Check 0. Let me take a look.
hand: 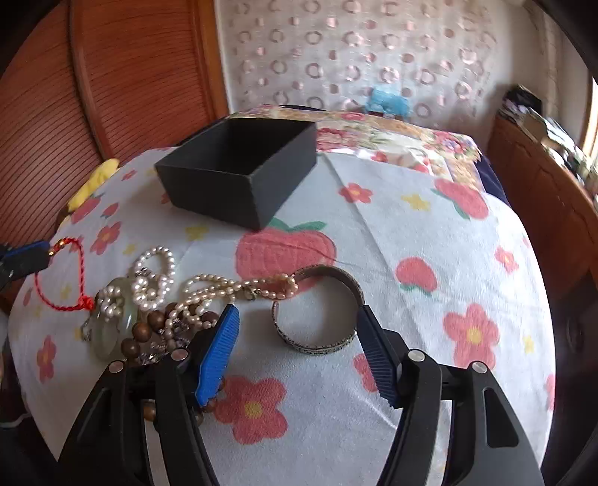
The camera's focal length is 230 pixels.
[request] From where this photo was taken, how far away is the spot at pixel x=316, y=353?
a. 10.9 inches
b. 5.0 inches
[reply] b.
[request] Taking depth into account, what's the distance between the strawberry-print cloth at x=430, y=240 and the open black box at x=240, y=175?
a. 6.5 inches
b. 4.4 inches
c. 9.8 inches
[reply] a.
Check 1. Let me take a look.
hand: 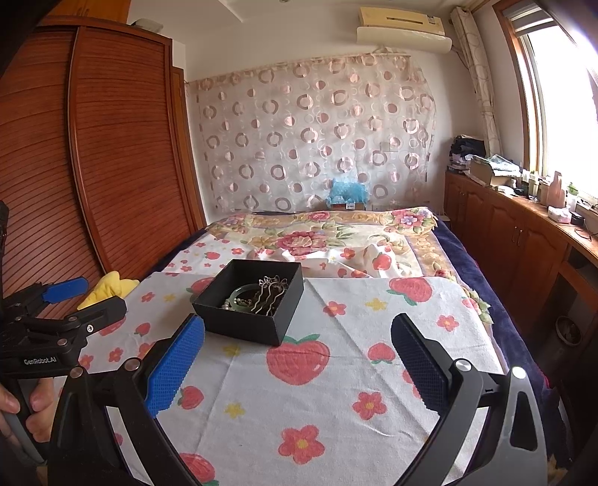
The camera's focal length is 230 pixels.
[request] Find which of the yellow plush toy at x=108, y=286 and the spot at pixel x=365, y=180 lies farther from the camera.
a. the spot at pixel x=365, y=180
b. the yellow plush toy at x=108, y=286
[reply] a.
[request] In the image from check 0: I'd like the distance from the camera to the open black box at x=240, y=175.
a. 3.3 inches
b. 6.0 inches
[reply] b.
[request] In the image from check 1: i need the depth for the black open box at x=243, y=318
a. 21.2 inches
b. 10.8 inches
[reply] b.
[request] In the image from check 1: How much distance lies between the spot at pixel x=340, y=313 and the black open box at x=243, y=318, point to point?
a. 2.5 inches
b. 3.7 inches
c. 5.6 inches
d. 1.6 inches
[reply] c.
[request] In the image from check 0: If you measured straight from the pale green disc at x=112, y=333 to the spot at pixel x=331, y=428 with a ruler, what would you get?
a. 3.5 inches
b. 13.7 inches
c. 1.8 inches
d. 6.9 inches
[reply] d.
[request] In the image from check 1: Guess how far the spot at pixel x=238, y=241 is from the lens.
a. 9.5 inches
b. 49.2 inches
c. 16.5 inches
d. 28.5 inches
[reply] b.
